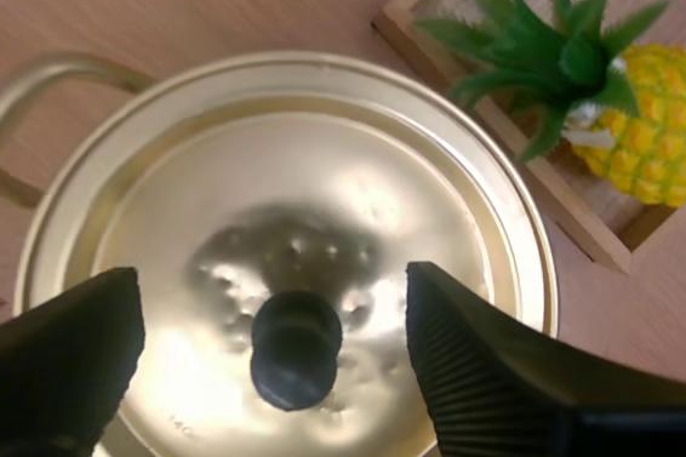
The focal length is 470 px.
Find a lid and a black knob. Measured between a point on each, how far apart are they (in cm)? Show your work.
Lid: at (297, 177), depth ≈ 14.8 cm
Black knob: at (293, 348), depth ≈ 12.2 cm
Offset across the image ≈ 4.4 cm
Depth offset = 14.8 − 12.2 = 2.6 cm
Total distance = √(offset across the image² + depth offset²) = √(4.4² + 2.6²) = 5.1 cm
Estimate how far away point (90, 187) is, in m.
0.14
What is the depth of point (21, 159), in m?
0.21
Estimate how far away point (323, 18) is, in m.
0.21
